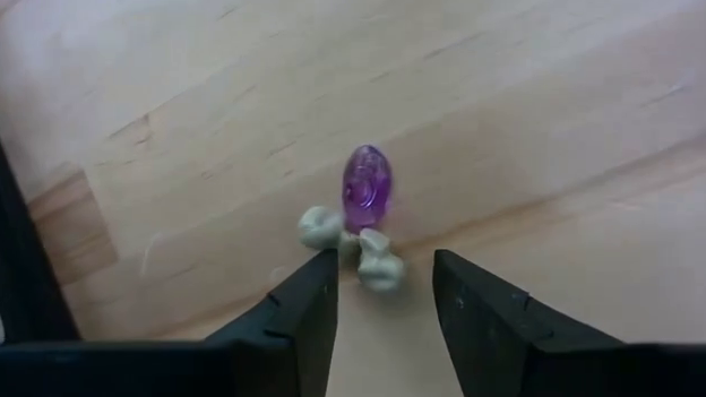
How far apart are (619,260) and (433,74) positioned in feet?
0.237

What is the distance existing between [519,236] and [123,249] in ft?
0.461

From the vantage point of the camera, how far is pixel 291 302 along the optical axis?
7.1 cm

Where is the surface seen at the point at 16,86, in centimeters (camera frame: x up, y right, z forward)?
(4.5, -13.4, 14.5)

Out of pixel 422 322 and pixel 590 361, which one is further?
pixel 422 322

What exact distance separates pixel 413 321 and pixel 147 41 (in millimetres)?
131

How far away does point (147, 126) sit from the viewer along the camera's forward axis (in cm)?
13.2

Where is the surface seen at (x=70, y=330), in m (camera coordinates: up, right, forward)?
(-0.054, -0.115, 0.147)

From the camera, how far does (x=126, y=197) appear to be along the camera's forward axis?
0.137m

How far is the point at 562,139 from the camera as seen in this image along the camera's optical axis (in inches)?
3.88

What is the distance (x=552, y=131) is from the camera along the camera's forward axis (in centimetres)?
9.9

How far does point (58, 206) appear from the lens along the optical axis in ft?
0.479

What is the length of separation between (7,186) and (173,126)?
0.261ft

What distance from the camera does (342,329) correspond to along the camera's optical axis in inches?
4.73

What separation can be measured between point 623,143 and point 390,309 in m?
0.080

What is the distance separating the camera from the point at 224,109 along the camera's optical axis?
0.404 feet

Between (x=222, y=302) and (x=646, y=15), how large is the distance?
5.98 inches

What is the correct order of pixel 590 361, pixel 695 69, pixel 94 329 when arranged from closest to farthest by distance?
pixel 590 361
pixel 695 69
pixel 94 329

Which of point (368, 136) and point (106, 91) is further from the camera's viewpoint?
point (106, 91)

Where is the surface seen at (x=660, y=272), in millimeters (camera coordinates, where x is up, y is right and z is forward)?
(-20, 81, 96)

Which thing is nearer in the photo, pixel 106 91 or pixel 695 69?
pixel 695 69

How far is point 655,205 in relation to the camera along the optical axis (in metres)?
0.095

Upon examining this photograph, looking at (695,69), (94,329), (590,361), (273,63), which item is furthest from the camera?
(94,329)
